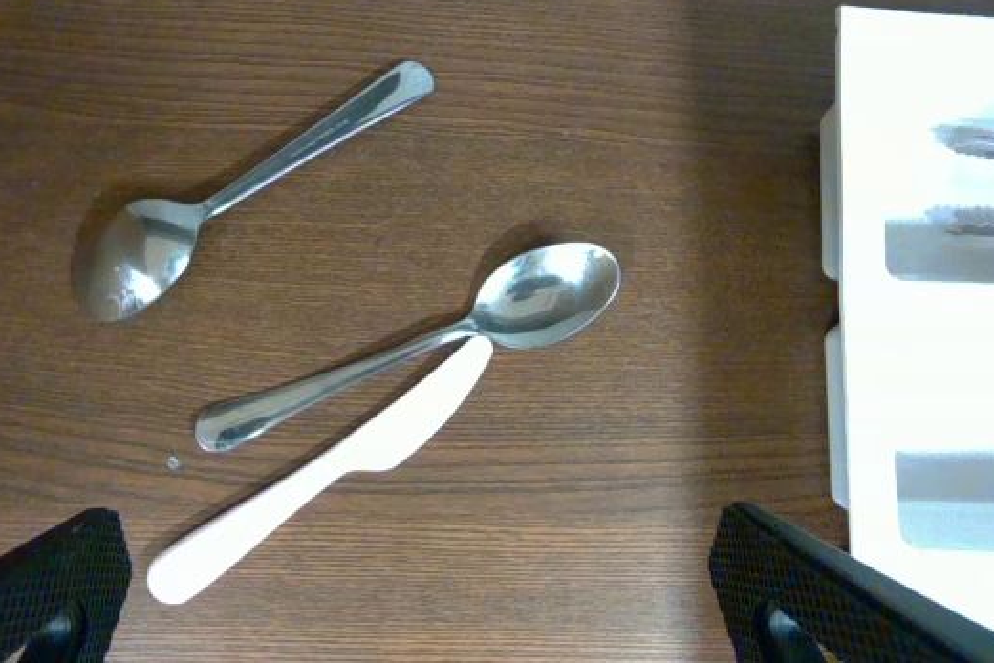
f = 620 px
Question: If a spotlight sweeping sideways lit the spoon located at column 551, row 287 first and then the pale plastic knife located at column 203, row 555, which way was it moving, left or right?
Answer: left

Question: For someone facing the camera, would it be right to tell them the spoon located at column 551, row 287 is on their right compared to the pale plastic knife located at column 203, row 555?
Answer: no

